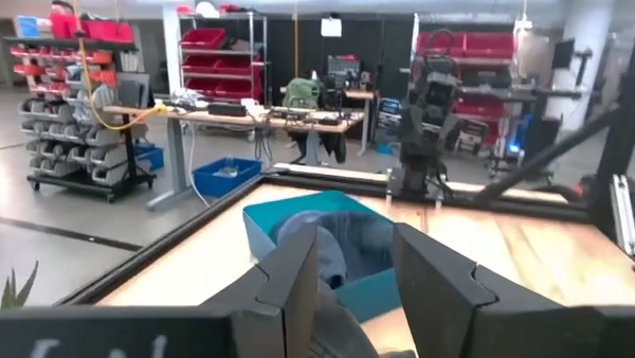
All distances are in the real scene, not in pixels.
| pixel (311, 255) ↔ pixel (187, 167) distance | 3.8 m. |
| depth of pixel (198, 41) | 5.6 m. |
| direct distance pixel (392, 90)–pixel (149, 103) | 3.4 m. |
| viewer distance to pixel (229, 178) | 3.3 m. |
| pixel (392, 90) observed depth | 5.1 m. |
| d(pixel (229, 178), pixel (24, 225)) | 1.6 m. |
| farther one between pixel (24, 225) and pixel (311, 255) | Pixel (24, 225). |
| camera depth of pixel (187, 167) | 3.7 m. |
